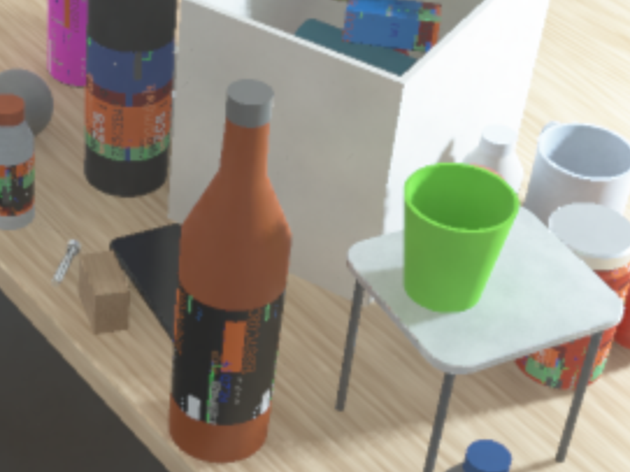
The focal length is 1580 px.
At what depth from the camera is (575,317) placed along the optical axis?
3.606ft

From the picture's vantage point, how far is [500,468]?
3.357 feet

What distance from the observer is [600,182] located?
4.423ft

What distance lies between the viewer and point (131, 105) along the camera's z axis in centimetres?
134.7

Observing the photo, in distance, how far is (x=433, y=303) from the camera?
3.552 feet

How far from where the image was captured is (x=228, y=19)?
1242mm

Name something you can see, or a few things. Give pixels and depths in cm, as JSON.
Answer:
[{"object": "cup", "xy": [445, 254], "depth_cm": 104.7}, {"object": "bottle", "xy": [231, 294], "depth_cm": 106.3}]

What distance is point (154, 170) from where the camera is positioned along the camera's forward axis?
1403mm

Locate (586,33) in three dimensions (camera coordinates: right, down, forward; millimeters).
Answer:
(289, -215, 1719)

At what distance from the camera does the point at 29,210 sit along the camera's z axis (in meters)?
1.353
